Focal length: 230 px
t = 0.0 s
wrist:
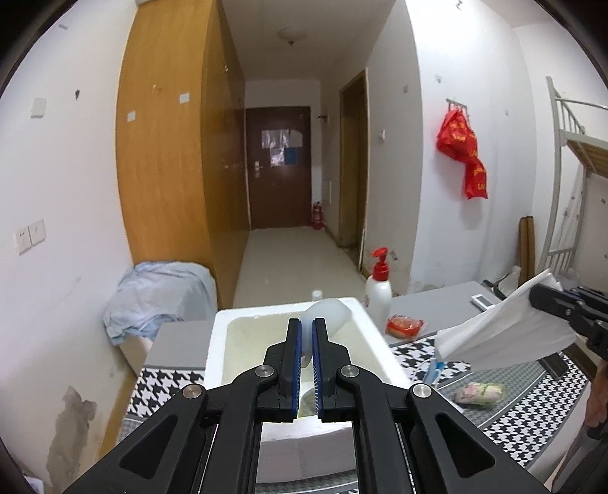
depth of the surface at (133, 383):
0.99 meters
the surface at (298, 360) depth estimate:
0.09 meters
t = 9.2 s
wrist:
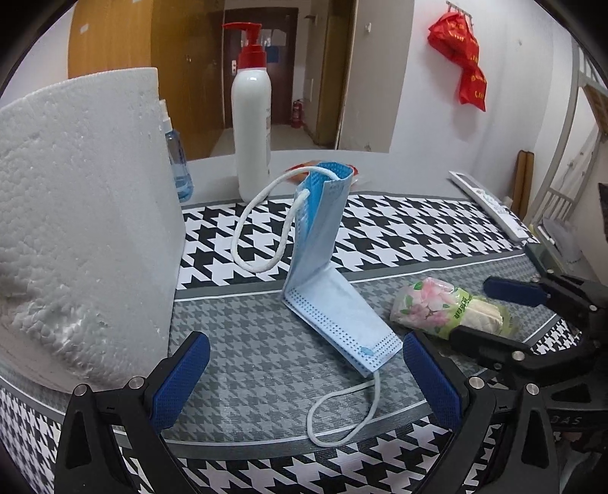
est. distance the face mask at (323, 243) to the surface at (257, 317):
0.07 meters
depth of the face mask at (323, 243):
0.14 meters
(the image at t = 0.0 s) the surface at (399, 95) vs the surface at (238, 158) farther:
the surface at (238, 158)
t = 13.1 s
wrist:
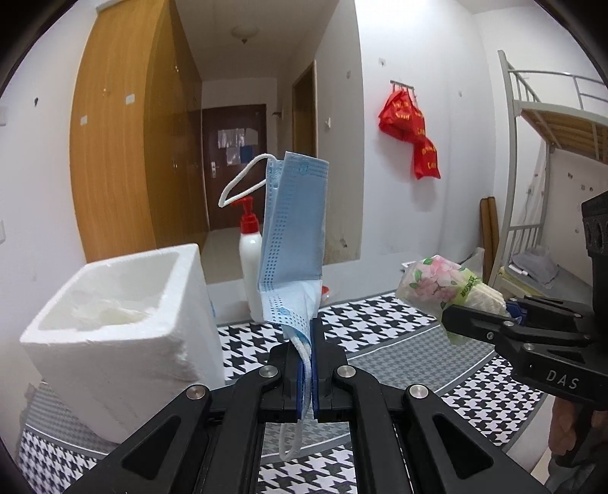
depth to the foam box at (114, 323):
0.12 meters
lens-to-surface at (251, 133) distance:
3.22 meters
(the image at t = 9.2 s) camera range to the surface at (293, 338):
0.15 meters
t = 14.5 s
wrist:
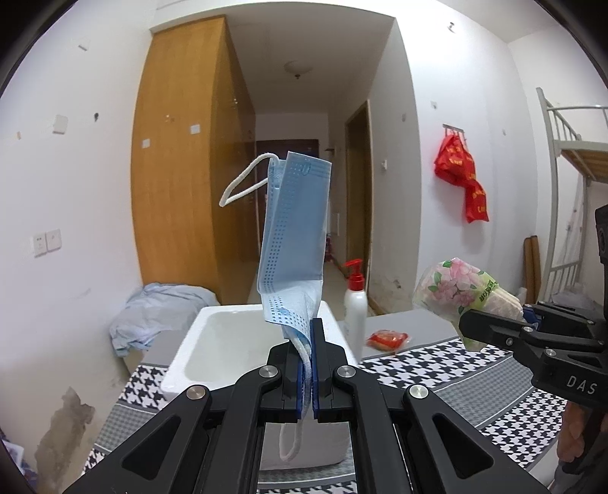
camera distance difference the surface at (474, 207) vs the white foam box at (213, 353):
0.95 meters
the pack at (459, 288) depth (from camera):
0.12 meters
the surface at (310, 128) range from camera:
3.44 meters
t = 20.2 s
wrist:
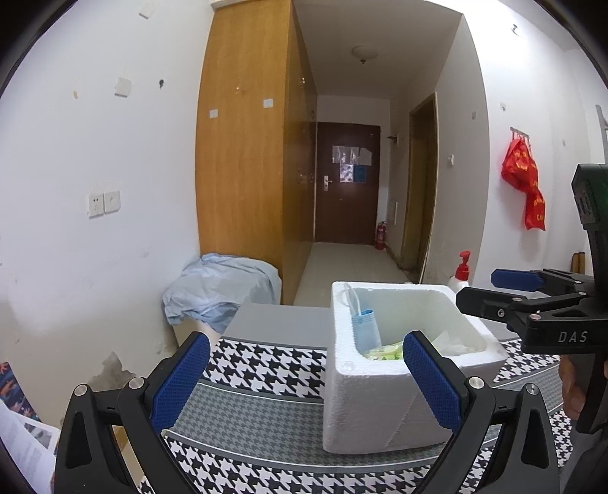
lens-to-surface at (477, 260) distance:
1.21 meters
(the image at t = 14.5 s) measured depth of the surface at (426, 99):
1.09 meters
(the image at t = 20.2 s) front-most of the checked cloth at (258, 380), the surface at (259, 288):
the checked cloth at (258, 380)
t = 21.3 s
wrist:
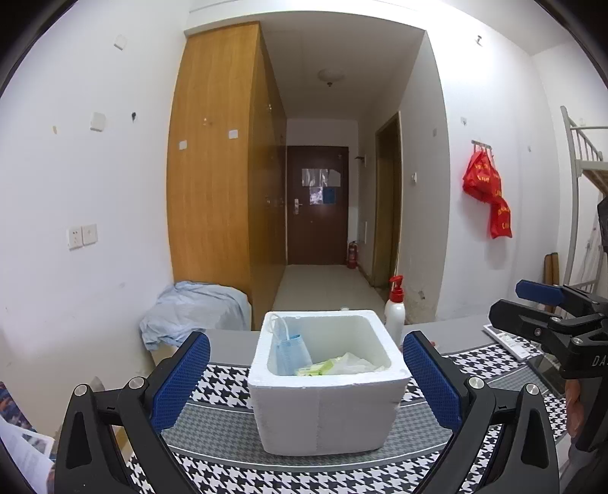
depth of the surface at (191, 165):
1.28 meters
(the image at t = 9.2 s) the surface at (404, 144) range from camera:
1.12 meters
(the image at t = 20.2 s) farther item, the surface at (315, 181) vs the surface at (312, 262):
the surface at (315, 181)
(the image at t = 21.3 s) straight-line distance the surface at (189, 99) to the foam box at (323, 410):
1.78 meters
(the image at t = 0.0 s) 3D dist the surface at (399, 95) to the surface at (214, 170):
1.38 meters
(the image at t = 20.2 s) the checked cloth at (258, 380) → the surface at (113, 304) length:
0.85 meters
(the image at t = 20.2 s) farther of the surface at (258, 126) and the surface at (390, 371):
the surface at (258, 126)
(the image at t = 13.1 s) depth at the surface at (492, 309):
0.12 meters
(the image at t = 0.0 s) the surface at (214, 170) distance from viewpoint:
1.40 meters
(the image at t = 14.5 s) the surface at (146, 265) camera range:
1.31 meters
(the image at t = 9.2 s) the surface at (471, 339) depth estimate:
0.11 meters
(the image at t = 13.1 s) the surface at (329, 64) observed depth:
1.33 meters
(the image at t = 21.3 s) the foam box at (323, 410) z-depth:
0.22 meters
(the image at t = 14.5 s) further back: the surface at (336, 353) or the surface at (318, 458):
the surface at (318, 458)
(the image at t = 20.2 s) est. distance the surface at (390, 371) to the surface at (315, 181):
3.77 meters
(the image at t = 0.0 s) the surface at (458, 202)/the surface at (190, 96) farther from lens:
the surface at (458, 202)
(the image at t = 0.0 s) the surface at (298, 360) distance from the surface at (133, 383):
1.52 meters
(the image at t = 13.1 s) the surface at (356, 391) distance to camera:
0.07 meters
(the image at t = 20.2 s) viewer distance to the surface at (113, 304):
0.74 meters
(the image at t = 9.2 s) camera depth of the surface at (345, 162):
0.35 meters
